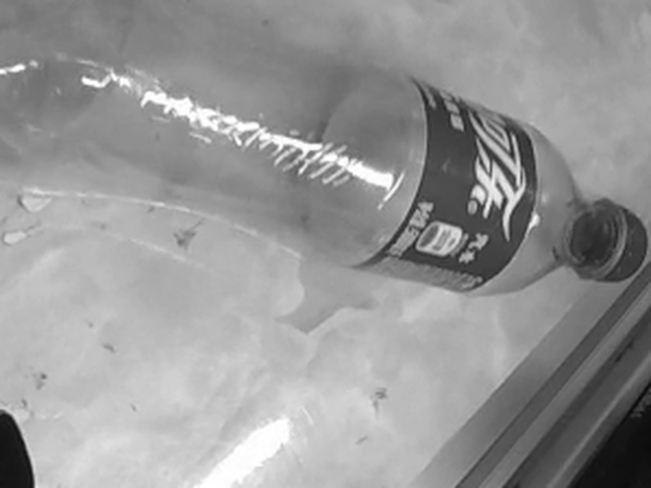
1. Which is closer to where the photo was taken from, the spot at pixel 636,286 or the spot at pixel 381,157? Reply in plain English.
Of the spot at pixel 636,286 and the spot at pixel 381,157, the camera is closer to the spot at pixel 381,157.
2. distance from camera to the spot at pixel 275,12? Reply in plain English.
In this image, the depth of the spot at pixel 275,12 is roughly 28.9 centimeters.
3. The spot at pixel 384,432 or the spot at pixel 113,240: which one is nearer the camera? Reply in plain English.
Of the spot at pixel 113,240 and the spot at pixel 384,432, the one nearer the lens is the spot at pixel 113,240.
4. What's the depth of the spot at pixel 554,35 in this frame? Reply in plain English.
The spot at pixel 554,35 lies at roughly 36.6 centimeters from the camera.
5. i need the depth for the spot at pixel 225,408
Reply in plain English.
The camera sees the spot at pixel 225,408 at a depth of 26.8 centimeters.
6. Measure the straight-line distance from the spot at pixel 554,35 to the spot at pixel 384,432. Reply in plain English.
The real-world distance between the spot at pixel 554,35 and the spot at pixel 384,432 is approximately 18.8 centimeters.
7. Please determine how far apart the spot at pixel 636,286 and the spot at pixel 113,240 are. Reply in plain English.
From the spot at pixel 636,286 to the spot at pixel 113,240 it is 24.0 centimeters.
